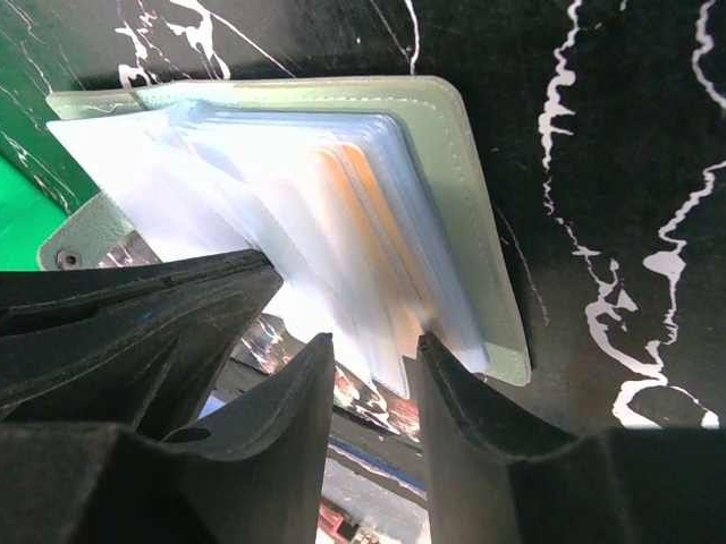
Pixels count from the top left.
(1) What depth does the camera see the spot at pixel (x=73, y=130) at?
(A) 304 millimeters
(B) 168 millimeters
(C) 93 millimeters
Solution: (B) 168 millimeters
(2) distance camera the spot at pixel (x=194, y=136)
(A) 131 millimeters
(B) 244 millimeters
(C) 453 millimeters
Solution: (A) 131 millimeters
(3) whether the spot at pixel (x=646, y=75) is farther from the viewer than the spot at pixel (x=475, y=193)
(A) No
(B) Yes
Solution: (A) No
(4) Give me the range from the camera to the spot at pixel (x=577, y=95).
(A) 33 millimeters
(B) 50 millimeters
(C) 78 millimeters
Solution: (C) 78 millimeters
